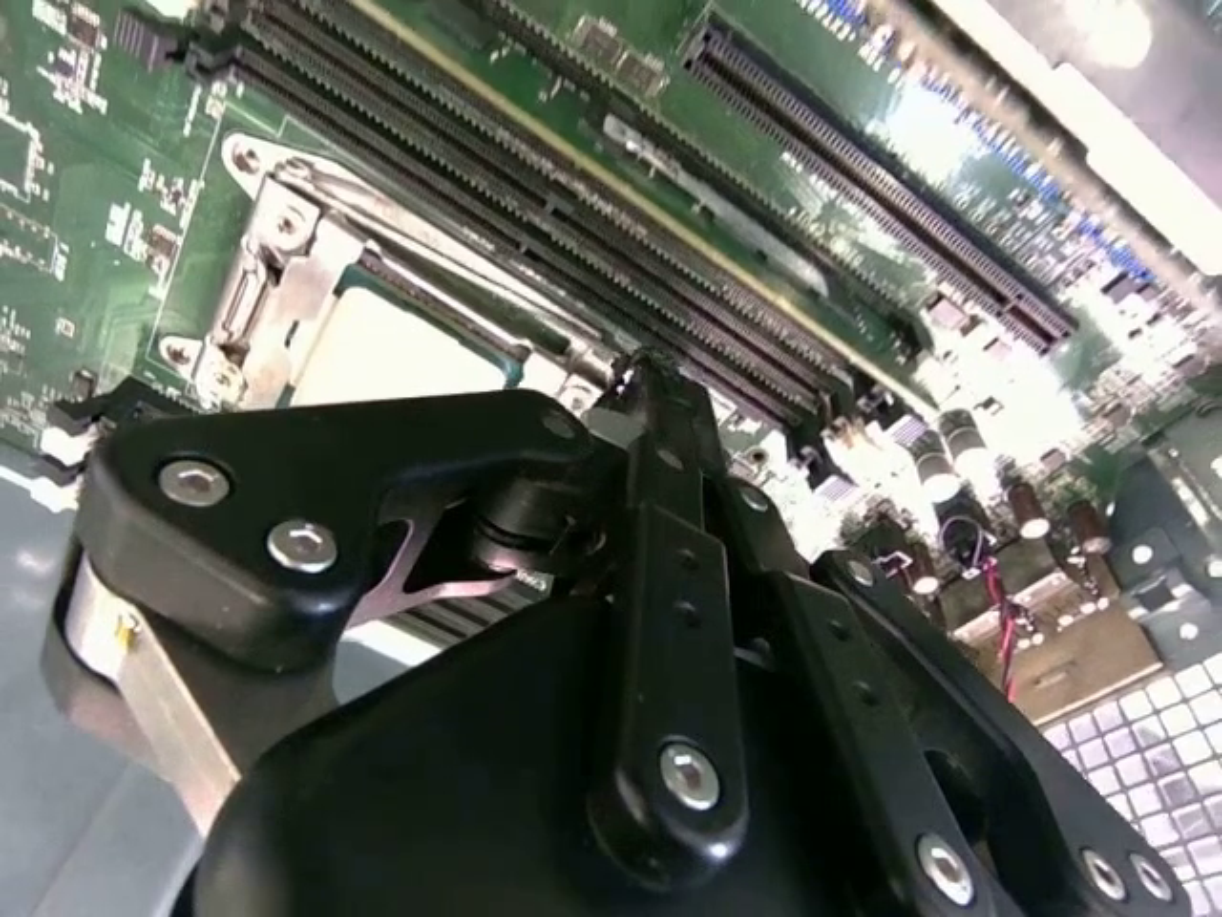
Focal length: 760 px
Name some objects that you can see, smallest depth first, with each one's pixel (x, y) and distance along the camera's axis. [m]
1. green motherboard: [787, 190], 0.141 m
2. perforated metal grille: [1154, 751], 0.154 m

